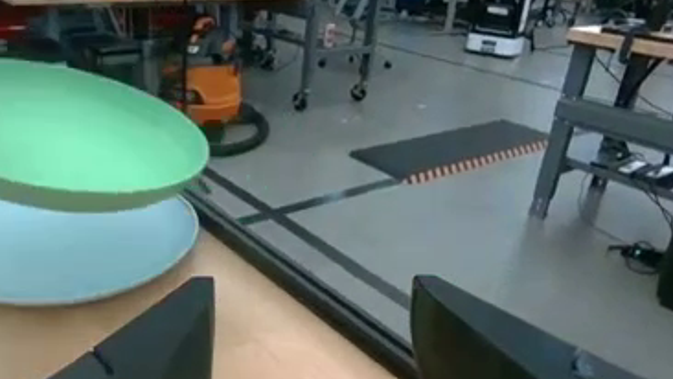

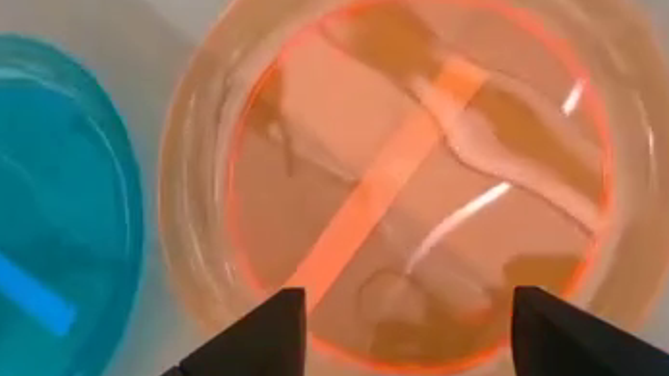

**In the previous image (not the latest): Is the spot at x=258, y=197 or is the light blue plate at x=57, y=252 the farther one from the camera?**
the spot at x=258, y=197

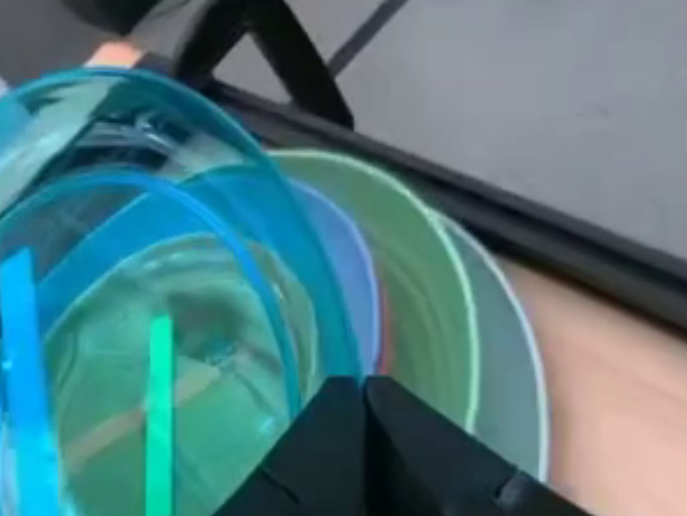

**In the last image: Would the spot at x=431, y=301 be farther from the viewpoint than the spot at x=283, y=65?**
no

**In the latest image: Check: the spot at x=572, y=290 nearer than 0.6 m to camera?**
yes

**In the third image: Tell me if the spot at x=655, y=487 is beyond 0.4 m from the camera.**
no

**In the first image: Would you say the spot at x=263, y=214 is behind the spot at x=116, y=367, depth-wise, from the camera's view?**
yes

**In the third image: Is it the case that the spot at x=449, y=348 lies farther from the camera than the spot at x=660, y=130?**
no

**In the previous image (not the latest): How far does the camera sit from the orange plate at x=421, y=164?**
0.19 m

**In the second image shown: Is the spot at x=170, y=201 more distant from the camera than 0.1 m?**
yes

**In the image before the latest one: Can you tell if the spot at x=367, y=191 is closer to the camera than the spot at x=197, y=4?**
yes

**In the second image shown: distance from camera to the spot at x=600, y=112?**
0.18 m

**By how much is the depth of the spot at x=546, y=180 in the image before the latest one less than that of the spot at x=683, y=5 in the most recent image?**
1.31 m

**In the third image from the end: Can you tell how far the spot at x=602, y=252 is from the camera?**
2.59 m

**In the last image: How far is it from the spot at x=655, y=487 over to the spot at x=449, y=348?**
0.07 m

